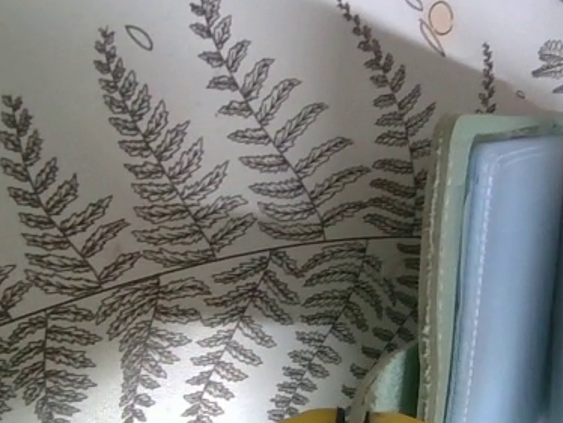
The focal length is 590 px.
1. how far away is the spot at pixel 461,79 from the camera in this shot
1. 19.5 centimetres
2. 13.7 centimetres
2
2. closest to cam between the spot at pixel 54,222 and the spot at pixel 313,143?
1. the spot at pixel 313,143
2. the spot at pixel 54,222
2
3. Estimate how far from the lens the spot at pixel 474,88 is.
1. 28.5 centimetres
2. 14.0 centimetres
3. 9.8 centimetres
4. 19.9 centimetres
2
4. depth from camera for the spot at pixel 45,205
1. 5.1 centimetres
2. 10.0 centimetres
2
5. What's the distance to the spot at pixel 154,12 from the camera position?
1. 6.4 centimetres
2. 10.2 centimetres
2
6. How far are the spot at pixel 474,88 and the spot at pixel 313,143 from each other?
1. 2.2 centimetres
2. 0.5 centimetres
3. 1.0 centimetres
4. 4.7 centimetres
4
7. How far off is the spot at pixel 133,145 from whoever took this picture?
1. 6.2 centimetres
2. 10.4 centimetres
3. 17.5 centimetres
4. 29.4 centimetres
2
